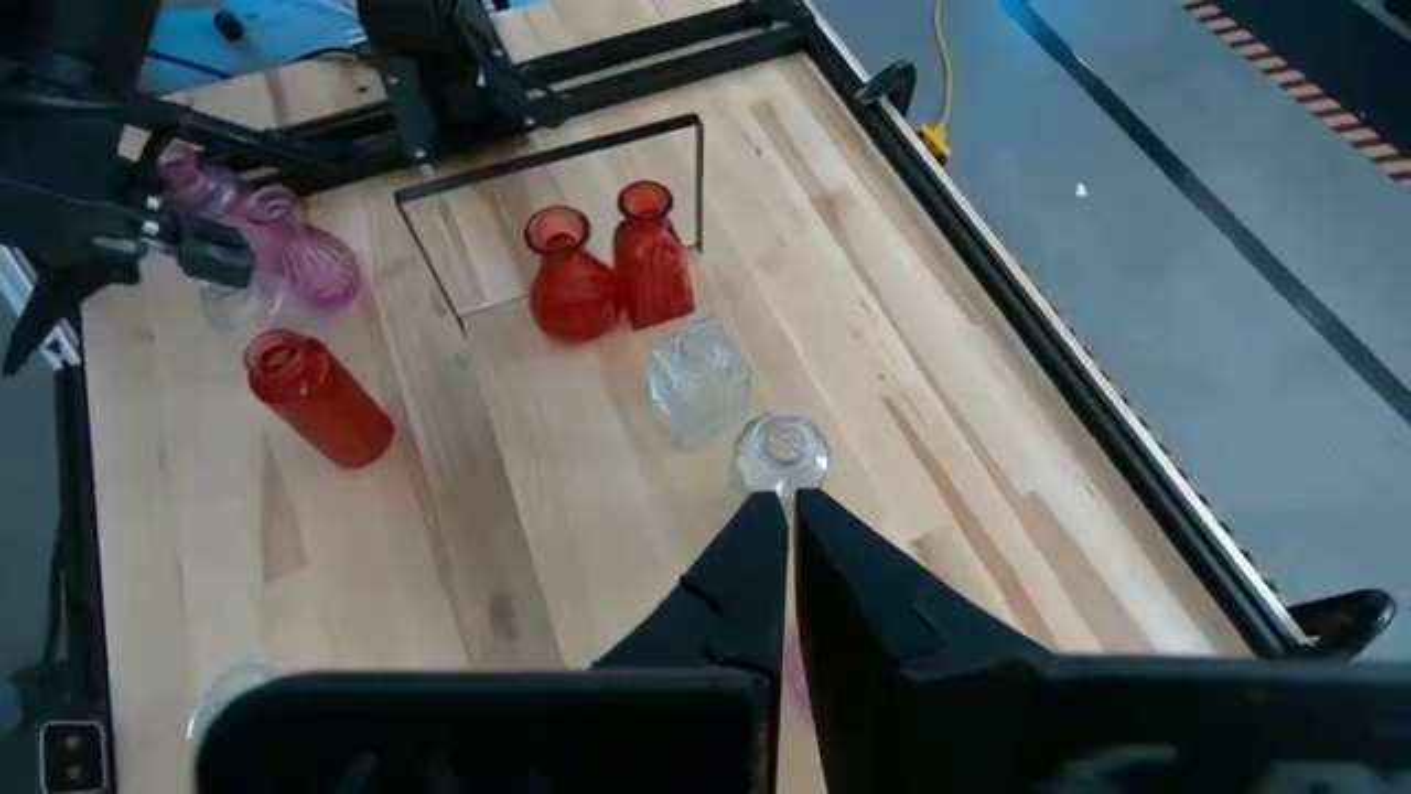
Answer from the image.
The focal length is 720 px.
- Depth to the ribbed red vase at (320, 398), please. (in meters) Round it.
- 0.46 meters
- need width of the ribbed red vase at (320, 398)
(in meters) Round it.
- 0.05 meters
